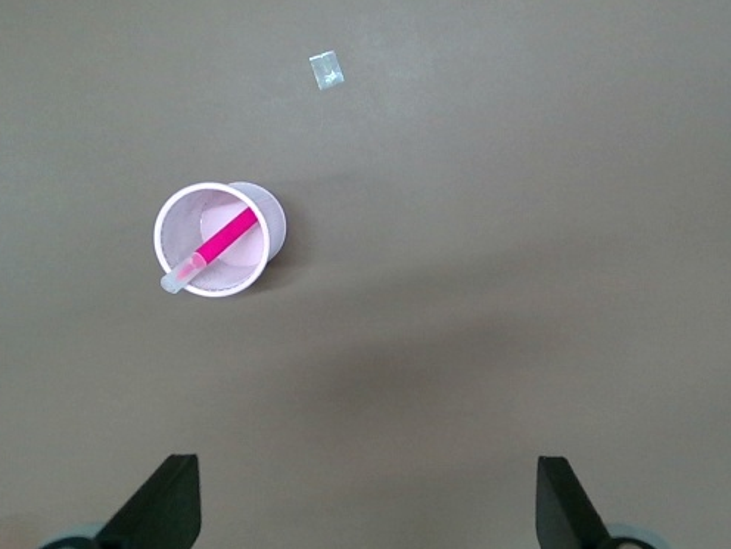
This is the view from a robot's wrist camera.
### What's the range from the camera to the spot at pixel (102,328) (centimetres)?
57.3 centimetres

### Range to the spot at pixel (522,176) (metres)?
0.524 metres

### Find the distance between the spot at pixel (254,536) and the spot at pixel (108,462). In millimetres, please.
167 millimetres

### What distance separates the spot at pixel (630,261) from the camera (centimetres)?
53.7 centimetres

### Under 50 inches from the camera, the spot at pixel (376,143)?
Yep

